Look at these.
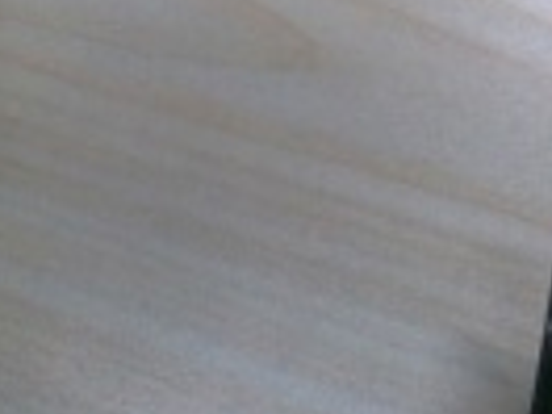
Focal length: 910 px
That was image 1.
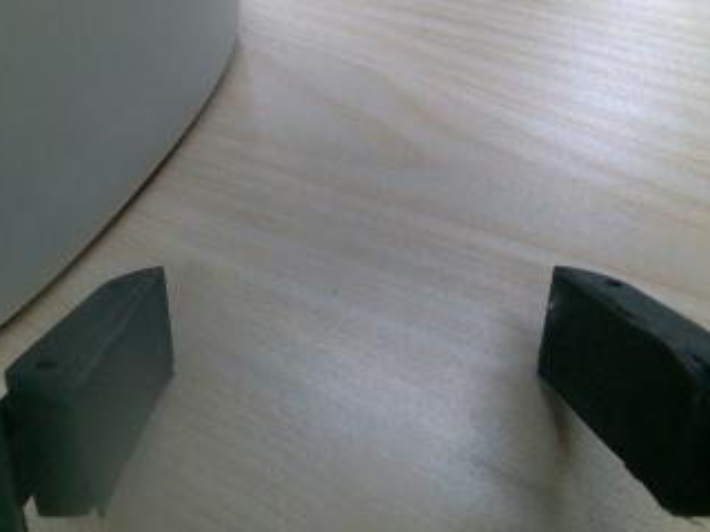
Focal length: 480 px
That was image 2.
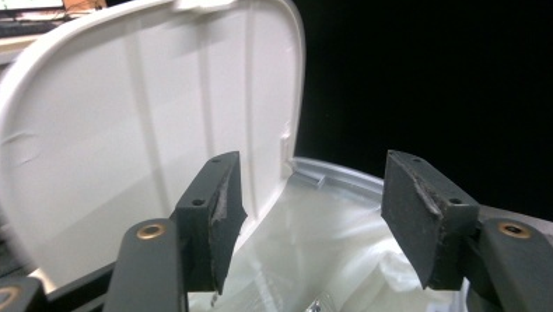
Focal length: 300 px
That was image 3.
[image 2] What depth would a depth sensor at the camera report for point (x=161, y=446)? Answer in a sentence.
The distance between the lens and point (x=161, y=446) is 9.5 centimeters.
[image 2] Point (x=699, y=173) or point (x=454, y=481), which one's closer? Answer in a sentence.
Of point (x=454, y=481) and point (x=699, y=173), the lower depth value goes to point (x=454, y=481).
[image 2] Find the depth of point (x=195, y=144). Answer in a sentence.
Looking through the camera, point (x=195, y=144) is about 13.1 centimeters away.
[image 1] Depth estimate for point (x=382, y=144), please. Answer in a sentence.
Point (x=382, y=144) sits 13.0 centimeters from the camera.
